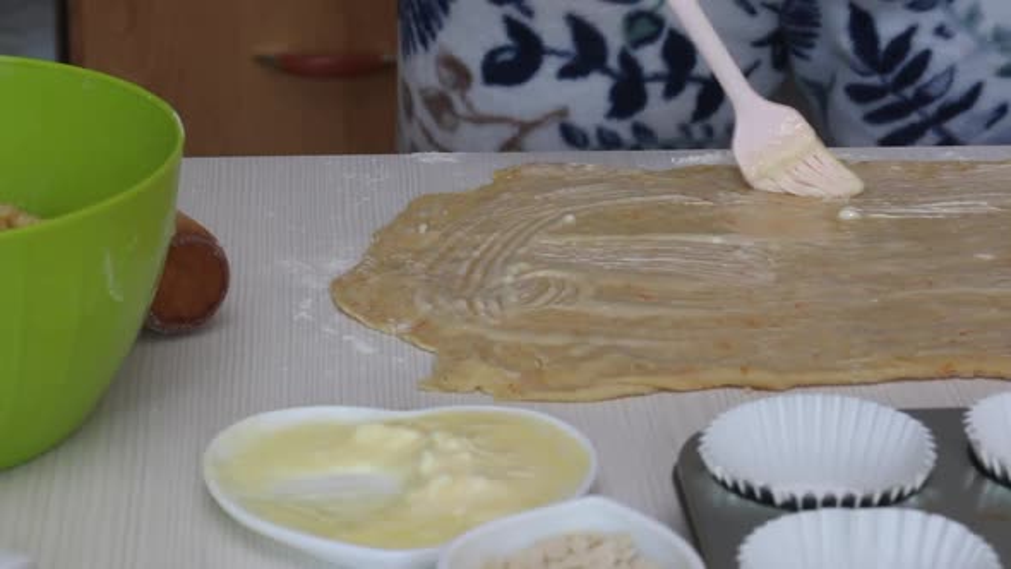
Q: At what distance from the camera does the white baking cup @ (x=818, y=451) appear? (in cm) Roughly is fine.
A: 72
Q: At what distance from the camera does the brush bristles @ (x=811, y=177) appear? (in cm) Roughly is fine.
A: 96
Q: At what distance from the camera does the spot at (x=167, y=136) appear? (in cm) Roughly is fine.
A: 78
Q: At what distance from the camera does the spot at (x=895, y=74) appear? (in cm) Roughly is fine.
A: 112
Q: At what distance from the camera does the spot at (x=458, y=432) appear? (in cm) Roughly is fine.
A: 75
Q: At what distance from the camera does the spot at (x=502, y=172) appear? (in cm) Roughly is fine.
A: 98
